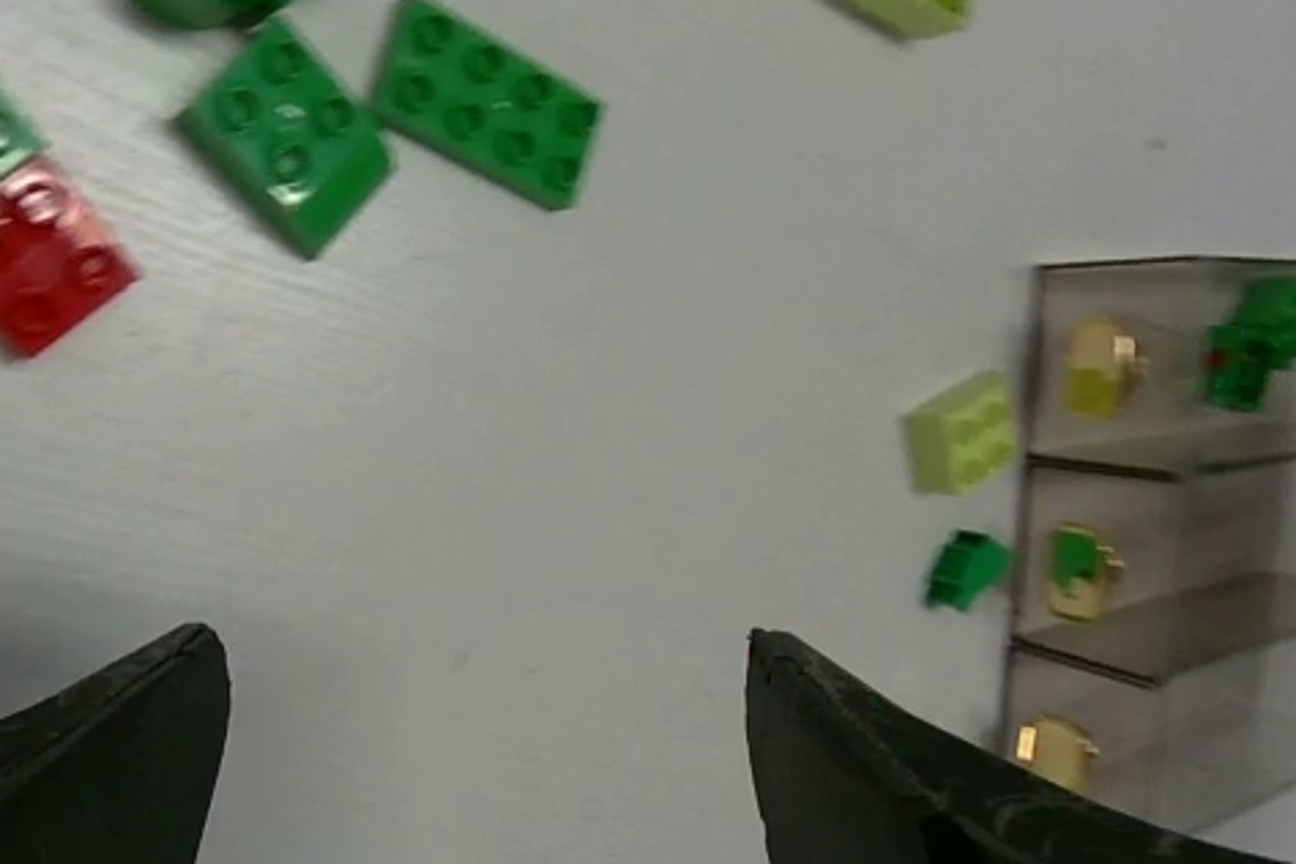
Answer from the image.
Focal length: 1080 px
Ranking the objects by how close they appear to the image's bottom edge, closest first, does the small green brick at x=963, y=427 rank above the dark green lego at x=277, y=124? yes
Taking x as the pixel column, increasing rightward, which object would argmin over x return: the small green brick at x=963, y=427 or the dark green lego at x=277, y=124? the dark green lego
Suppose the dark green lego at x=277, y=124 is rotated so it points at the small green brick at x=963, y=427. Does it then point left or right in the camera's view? right
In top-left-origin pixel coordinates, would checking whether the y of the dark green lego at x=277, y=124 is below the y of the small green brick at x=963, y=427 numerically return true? yes
